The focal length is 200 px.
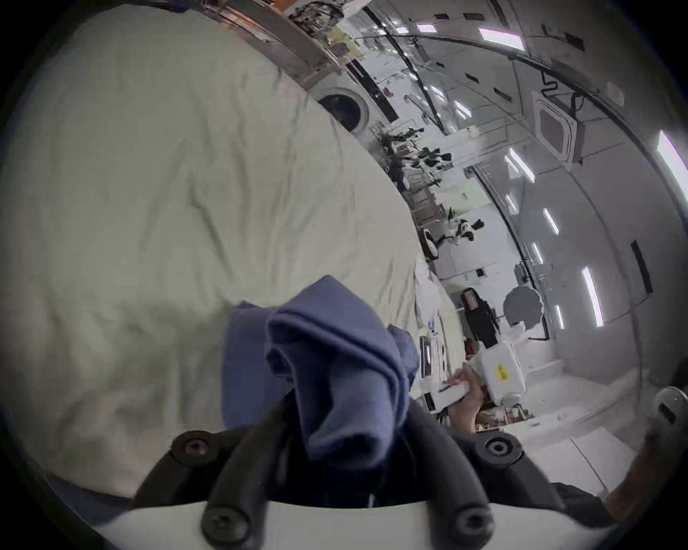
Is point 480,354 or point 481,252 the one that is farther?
point 481,252

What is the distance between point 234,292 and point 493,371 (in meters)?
0.390

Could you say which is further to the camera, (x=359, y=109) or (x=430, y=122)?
(x=430, y=122)

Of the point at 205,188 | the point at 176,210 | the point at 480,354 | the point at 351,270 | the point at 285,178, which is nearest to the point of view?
the point at 176,210

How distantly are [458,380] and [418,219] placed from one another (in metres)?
5.817

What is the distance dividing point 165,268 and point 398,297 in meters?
0.580

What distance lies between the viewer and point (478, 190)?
4312 mm

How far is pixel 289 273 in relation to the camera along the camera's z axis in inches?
11.51

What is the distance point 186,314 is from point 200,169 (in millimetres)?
180

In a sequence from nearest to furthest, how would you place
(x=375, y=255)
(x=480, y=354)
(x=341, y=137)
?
(x=480, y=354)
(x=375, y=255)
(x=341, y=137)

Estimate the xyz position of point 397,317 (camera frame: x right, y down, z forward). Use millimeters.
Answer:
(153, 120, 563)

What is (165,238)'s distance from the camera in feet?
0.497

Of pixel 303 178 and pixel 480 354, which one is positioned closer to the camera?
pixel 480 354

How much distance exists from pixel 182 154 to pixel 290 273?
229mm

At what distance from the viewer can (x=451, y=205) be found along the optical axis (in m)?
4.624

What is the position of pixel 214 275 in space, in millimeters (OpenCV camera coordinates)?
(-142, 0, 195)

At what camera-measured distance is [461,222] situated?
12.277ft

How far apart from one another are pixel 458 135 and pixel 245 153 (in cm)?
747.7

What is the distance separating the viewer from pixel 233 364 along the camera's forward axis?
0.177 m

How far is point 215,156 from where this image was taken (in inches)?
8.53

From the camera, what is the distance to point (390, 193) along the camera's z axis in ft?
3.211

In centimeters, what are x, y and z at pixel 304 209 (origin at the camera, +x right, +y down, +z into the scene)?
(-7.3, -12.2, 36.1)

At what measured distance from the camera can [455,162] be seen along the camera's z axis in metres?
5.477
